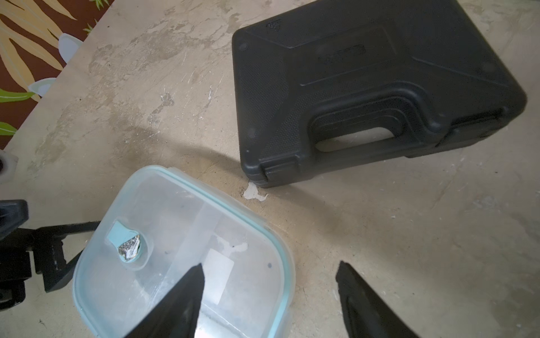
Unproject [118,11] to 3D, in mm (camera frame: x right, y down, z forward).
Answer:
(-372, -361, 468)

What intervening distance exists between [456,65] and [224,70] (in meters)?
0.288

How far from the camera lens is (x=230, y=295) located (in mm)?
204

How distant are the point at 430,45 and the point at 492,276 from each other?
7.62 inches

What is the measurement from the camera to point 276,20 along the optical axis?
227mm

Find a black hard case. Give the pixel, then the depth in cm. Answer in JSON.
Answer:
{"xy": [365, 87], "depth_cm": 17.1}

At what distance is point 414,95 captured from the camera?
0.160 m

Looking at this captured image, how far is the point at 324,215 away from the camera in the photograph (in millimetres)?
208

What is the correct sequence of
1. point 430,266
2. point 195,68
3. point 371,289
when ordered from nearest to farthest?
1. point 371,289
2. point 430,266
3. point 195,68

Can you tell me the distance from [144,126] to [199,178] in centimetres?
15.0

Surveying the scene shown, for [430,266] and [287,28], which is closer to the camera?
[430,266]

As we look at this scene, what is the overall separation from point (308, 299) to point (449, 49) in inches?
9.76

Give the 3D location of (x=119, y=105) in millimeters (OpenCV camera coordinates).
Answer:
(-279, -109, 353)

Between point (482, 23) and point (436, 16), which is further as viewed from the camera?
point (482, 23)

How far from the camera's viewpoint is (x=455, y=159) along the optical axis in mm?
195

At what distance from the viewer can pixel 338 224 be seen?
20.3 centimetres

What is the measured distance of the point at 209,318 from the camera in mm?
202

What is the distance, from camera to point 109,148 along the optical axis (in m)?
0.324
